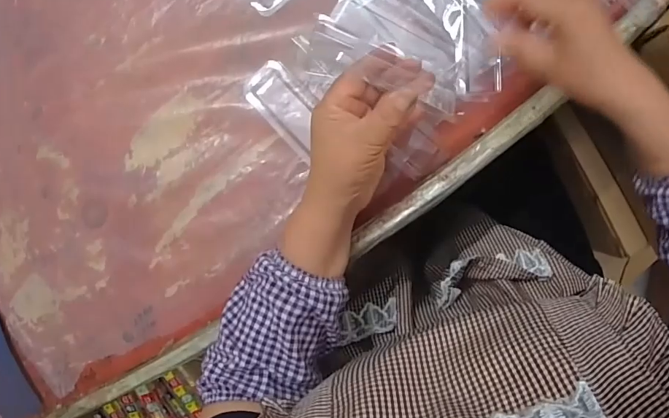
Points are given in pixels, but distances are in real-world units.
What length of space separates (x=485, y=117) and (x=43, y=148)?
1.682ft

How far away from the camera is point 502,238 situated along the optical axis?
47.3 cm

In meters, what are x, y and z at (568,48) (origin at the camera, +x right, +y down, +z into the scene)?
(0.152, -0.097, 0.246)

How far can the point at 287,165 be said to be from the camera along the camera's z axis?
0.42 metres

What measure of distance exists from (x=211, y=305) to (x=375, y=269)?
0.20 metres

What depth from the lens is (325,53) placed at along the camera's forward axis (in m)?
0.40

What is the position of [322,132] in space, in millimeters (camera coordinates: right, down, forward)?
(-9, -56, 328)

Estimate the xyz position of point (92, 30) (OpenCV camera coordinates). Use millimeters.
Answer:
(-300, -203, 457)

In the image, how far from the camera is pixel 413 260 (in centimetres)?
54.3

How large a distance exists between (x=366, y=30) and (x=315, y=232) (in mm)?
194

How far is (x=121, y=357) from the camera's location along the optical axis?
459 mm

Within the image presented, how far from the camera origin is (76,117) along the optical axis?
46.4cm

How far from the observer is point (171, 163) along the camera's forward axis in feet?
1.45

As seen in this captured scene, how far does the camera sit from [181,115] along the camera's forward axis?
0.44 metres

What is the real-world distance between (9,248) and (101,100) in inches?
9.81

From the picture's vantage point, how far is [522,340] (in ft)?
0.89
